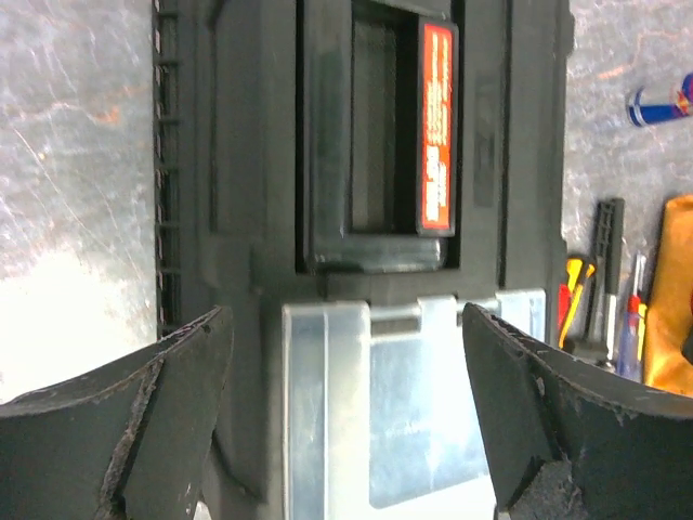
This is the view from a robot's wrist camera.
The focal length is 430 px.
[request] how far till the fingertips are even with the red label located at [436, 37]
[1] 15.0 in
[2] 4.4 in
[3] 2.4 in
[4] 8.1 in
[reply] [2] 4.4 in
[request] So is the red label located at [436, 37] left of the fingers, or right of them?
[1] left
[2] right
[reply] [2] right
